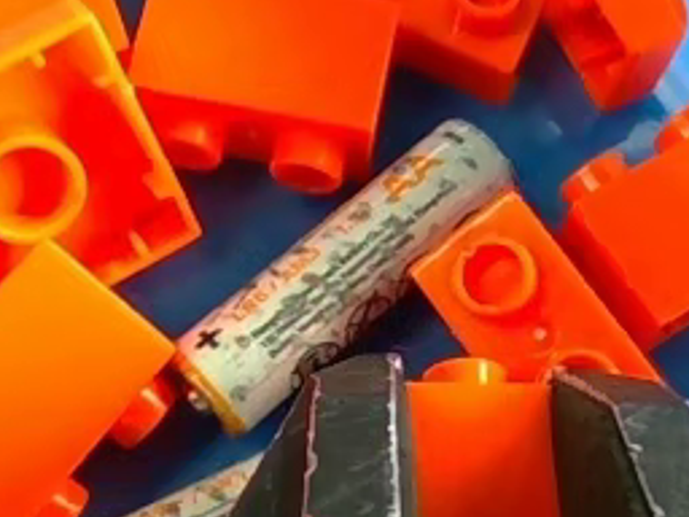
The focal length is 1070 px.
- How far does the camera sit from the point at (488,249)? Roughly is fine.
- The depth of the point at (488,249) is 12 centimetres.
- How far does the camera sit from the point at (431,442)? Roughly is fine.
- The depth of the point at (431,442) is 11 centimetres.
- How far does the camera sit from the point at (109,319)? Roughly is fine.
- The depth of the point at (109,319) is 12 centimetres.
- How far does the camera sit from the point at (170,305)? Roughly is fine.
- The depth of the point at (170,305) is 14 centimetres.
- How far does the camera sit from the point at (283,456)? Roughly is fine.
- The depth of the point at (283,456) is 10 centimetres.
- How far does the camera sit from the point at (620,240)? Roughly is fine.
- The depth of the point at (620,240) is 12 centimetres.
